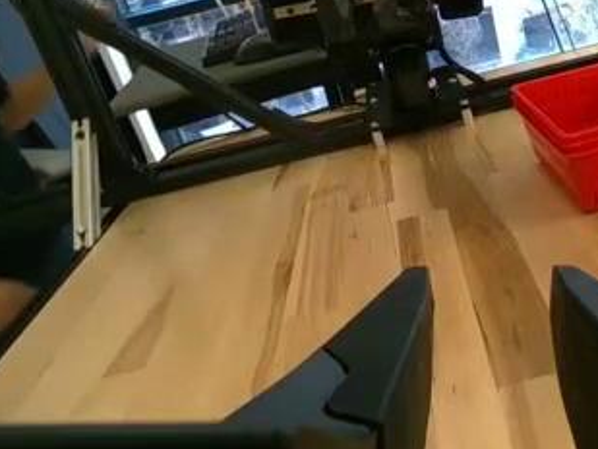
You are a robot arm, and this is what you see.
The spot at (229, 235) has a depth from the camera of 61.5 centimeters.
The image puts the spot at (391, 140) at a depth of 71.3 centimeters.
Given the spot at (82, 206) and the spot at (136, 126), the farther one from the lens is the spot at (136, 126).
